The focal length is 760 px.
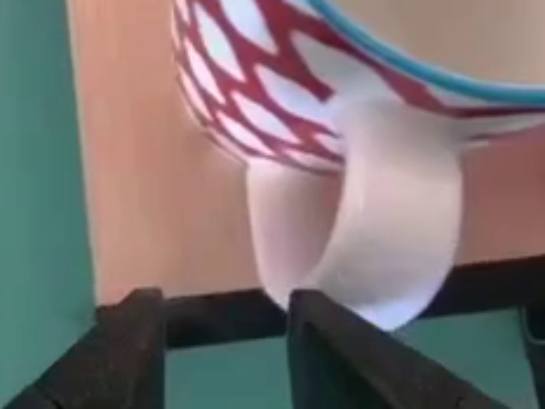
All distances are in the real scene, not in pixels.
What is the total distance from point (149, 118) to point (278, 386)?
187 mm

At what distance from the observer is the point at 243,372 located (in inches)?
13.70

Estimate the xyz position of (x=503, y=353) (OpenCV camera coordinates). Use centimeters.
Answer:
(10.9, 7.2, 38.7)

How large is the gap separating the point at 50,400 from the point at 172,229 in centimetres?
12.9

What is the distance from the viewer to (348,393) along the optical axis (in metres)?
0.082

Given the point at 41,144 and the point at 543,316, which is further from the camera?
the point at 543,316

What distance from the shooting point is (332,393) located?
8.7 cm

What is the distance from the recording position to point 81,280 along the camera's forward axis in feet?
1.092

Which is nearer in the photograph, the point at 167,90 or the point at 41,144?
the point at 167,90

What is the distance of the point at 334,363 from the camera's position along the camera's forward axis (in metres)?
0.086

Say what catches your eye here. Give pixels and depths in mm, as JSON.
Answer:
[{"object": "board", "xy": [104, 38], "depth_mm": 202}]

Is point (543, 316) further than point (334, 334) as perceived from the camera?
Yes

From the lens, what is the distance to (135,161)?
19.8cm

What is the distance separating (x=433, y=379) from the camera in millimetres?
80

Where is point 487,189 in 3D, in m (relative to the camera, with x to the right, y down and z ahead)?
(0.057, -0.004, 0.217)

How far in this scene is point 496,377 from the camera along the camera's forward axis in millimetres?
384

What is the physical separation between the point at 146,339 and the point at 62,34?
0.291 metres

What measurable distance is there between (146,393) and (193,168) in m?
0.125
